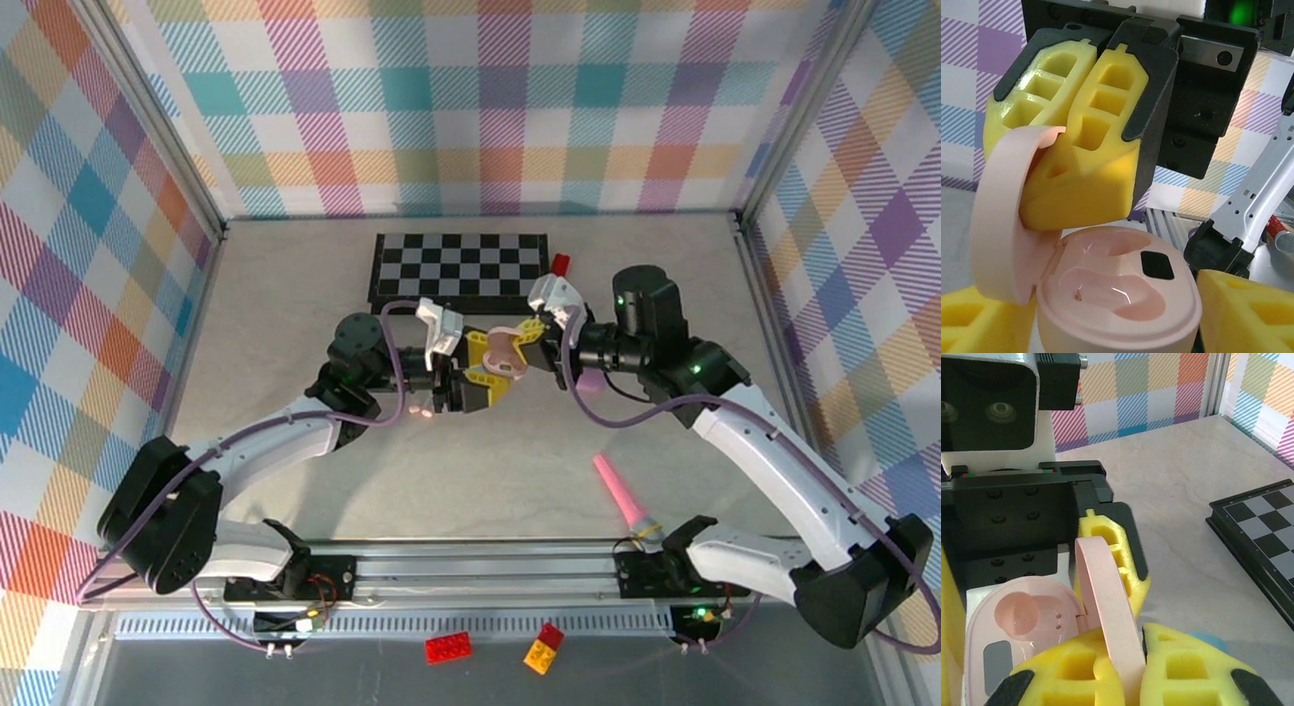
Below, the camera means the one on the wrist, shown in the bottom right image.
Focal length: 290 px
Operator: For alignment with the upright lid at x=1109, y=602, how should the TCP move across and up or down in its own frame? Reply in plain English.
Robot: It needs 0.6 cm left and 2.5 cm up.
